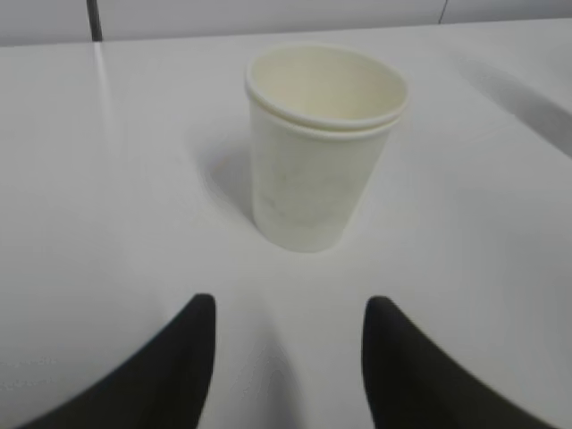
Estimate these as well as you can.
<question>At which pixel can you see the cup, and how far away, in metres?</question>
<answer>x=318, y=153, 0.17 m</answer>
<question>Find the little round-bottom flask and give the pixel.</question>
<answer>This photo doesn't show any little round-bottom flask.</answer>
